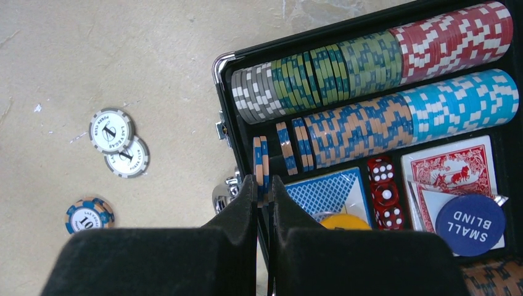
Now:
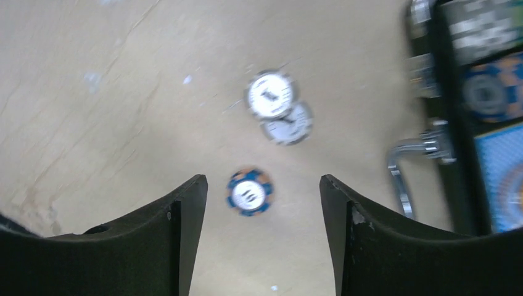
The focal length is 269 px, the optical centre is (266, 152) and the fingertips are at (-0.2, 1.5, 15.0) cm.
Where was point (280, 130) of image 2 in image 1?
[120, 163]
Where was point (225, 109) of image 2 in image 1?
[72, 139]
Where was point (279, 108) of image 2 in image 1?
[118, 143]
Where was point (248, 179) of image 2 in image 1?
[86, 207]
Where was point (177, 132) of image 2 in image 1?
[26, 155]
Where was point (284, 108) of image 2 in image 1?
[121, 143]
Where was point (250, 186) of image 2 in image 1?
[87, 213]
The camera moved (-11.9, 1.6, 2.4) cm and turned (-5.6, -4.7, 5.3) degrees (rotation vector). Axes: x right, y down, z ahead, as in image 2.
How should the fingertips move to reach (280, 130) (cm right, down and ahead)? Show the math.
Same point in image 1: (120, 163)
Lens distortion: small
With the camera's turn undone = (120, 163) rotated by (5.6, 4.7, -5.3) degrees = (148, 149)
Disparity in x = 148 - 280 = -132 px
Pixels from centre = 148 - 266 = -118 px
Depth = (focal length · move right - pixels from centre · move ahead) / disparity = (269 · (-11.9) - (-118) · 2.4) / (-132) = (-3201.1 - (-283.2)) / (-132) = -2917.9 / (-132) = 22.1 cm
Right of the camera = (x - centre x) · depth / focal length = (280 - 266) · 22.1 / 269 = 1.2 cm
Down from the camera = (y - centre y) · depth / focal length = (130 - 152) · 22.1 / 269 = -1.8 cm
Offset = (right, down, depth) - fingertips = (1.2, -1.8, 22.1) - (-0.2, 1.5, 15.0) = (1.4, -3.3, 7.1) cm
Is that point where the fingertips would close? no
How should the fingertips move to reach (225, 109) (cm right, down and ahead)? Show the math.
Same point in image 1: (72, 139)
Lens distortion: small
With the camera's turn undone = (72, 139) rotated by (5.6, 4.7, -5.3) degrees = (101, 130)
Disparity in x = 101 - 225 = -124 px
Pixels from centre = 101 - 266 = -165 px
Depth = (focal length · move right - pixels from centre · move ahead) / disparity = (269 · (-11.9) - (-165) · 2.4) / (-124) = (-3201.1 - (-396)) / (-124) = -2805.1 / (-124) = 22.6 cm
Right of the camera = (x - centre x) · depth / focal length = (225 - 266) · 22.6 / 269 = -3.4 cm
Down from the camera = (y - centre y) · depth / focal length = (109 - 152) · 22.6 / 269 = -3.6 cm
Offset = (right, down, depth) - fingertips = (-3.4, -3.6, 22.6) - (-0.2, 1.5, 15.0) = (-3.2, -5.1, 7.6) cm
Is that point where the fingertips would close? no
